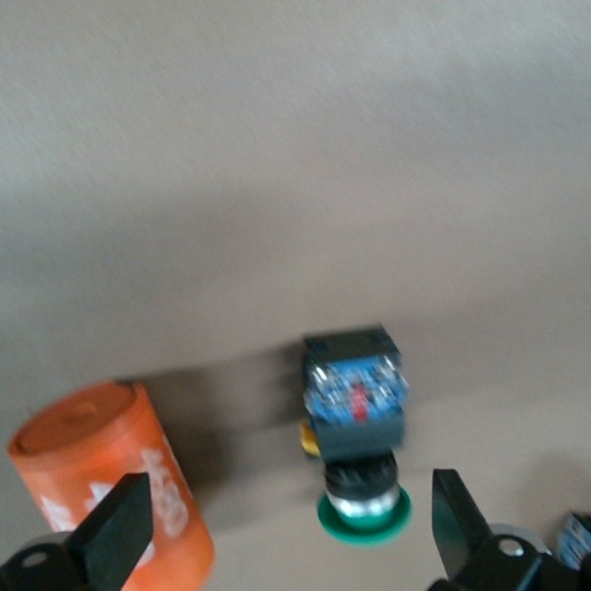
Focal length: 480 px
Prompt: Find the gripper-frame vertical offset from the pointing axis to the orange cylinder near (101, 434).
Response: up: 1.9 centimeters

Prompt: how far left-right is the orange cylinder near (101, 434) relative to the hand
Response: left: 6.3 centimeters

